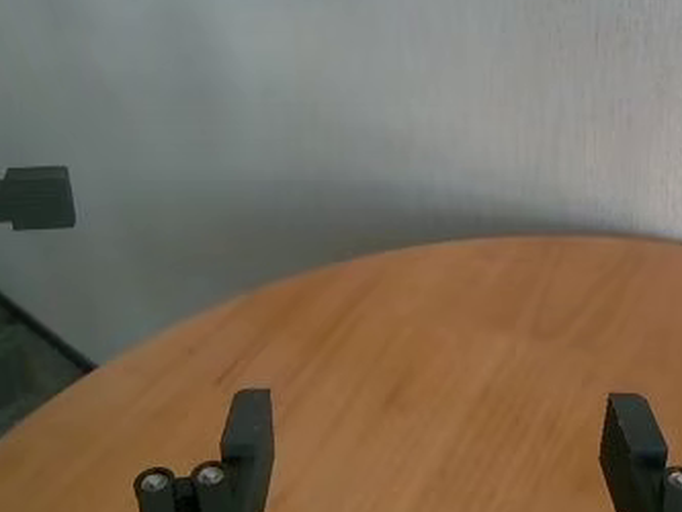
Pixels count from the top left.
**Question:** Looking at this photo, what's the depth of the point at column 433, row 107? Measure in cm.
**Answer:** It's roughly 60.7 cm from the lens.

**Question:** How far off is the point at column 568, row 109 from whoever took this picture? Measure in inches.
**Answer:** Roughly 20.3 in.

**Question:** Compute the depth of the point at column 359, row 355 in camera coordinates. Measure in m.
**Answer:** Close to 0.471 m.

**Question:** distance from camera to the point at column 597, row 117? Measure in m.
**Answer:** The point at column 597, row 117 sits about 0.503 m away.

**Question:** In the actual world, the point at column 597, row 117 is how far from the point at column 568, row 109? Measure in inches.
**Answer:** 0.8 in or so.

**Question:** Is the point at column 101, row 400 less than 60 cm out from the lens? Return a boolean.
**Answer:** true

